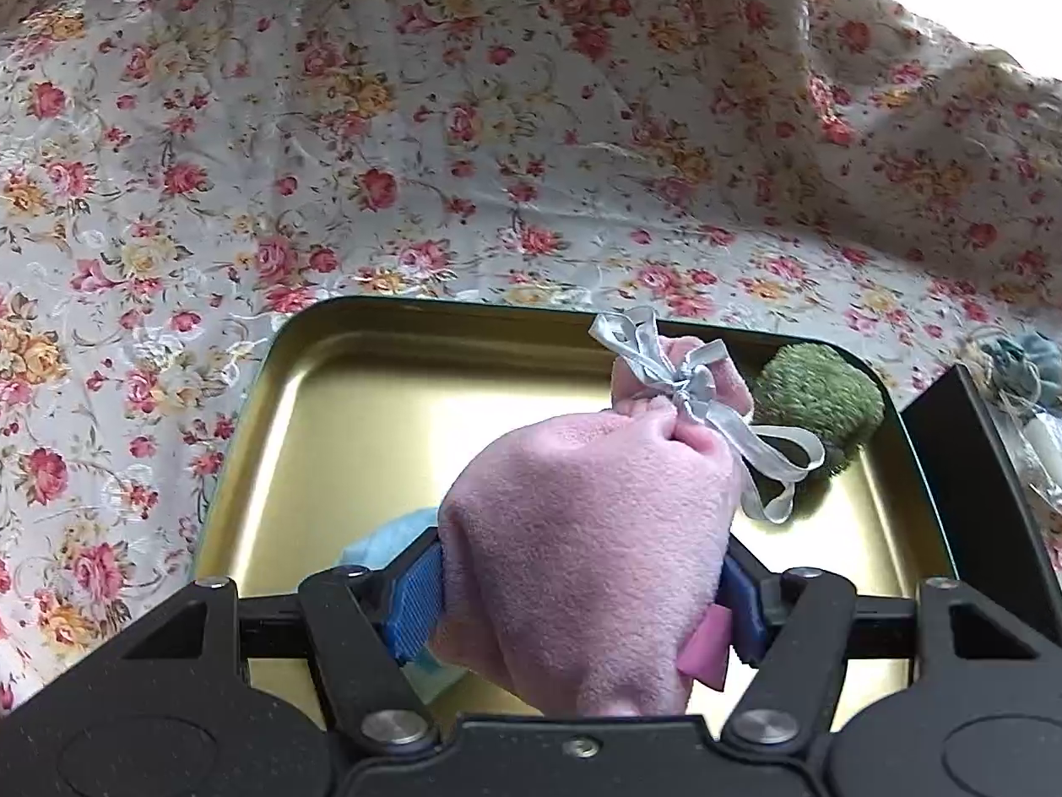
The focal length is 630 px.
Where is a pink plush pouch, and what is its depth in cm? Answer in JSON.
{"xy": [590, 520], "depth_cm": 11.5}
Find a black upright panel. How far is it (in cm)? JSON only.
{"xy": [978, 486], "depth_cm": 23.8}
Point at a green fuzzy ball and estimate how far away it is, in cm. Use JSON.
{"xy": [818, 398], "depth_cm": 26.5}
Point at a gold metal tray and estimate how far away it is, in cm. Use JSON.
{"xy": [375, 402], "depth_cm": 28.4}
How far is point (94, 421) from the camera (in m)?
0.237
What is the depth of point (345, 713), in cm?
6.1
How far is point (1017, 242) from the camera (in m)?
0.420
